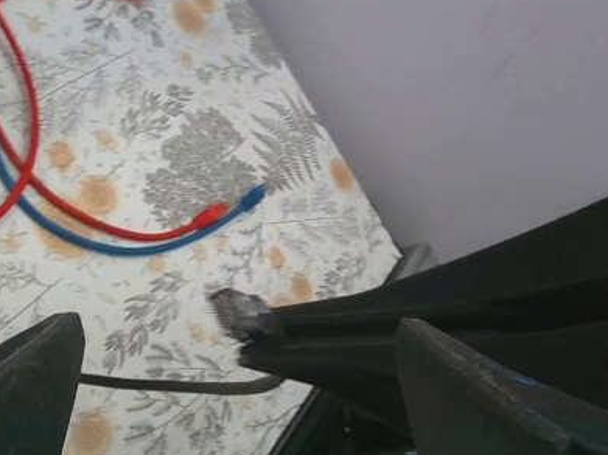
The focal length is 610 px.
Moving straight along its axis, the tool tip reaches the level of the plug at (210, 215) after 10.8in.
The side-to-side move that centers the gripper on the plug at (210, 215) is 1.1in to the left.
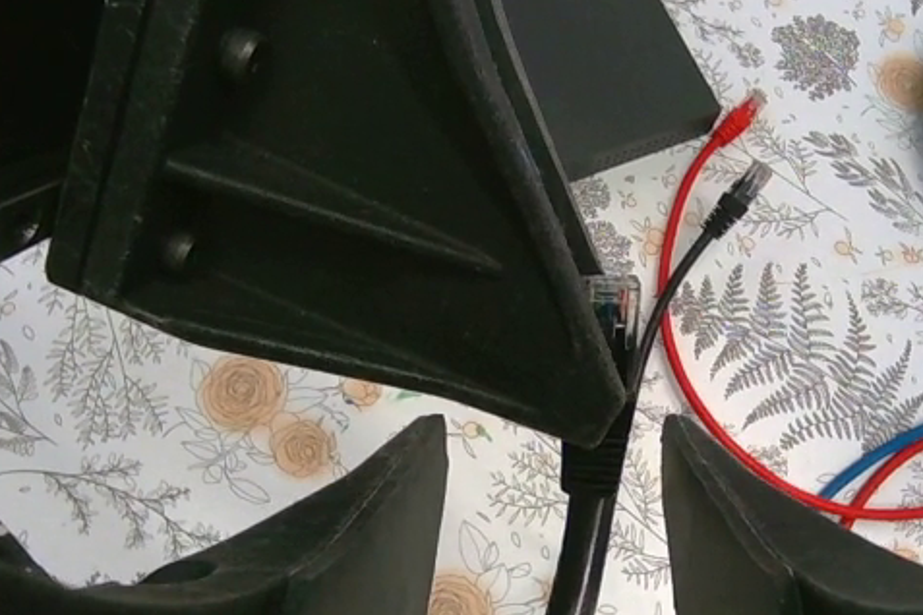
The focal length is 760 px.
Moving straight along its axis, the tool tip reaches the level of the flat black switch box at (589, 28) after 12.7in.
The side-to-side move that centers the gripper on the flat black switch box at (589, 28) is 0.6in to the right.
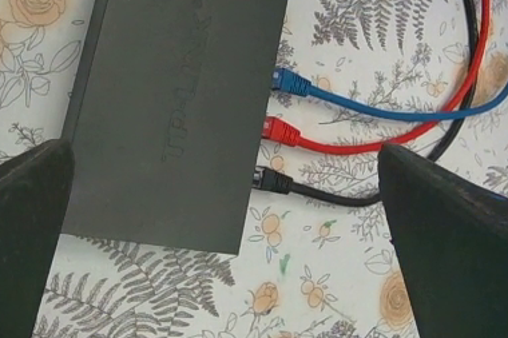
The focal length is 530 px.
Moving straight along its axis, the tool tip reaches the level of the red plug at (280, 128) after 3.7in.
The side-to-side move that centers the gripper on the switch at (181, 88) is 0.9in to the left.
